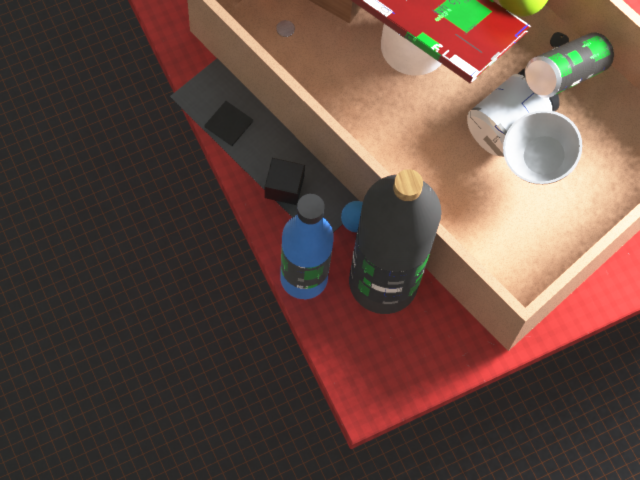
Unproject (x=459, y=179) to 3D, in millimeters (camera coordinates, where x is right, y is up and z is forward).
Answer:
(180, 78, 1835)

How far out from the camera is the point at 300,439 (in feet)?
7.835

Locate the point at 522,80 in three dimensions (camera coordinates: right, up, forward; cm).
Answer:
(25.8, 20.3, 181.0)

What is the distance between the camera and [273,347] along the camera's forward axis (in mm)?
2444

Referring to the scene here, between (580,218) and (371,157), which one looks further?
(580,218)

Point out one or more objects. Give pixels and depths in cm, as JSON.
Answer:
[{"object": "can", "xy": [569, 64], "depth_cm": 176.1}, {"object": "bowl", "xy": [542, 147], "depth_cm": 179.5}]

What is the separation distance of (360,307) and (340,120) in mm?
257

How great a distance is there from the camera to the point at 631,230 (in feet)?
5.745

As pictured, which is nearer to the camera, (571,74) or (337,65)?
(571,74)

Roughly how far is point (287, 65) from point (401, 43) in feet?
0.531

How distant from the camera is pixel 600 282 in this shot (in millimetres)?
1795

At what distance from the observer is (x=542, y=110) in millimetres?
1777

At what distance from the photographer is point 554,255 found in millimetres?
1803

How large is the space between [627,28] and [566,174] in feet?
0.729

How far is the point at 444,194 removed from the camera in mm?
1827

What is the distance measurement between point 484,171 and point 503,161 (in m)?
0.029

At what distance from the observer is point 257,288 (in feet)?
8.141

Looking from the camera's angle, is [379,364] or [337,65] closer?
[379,364]
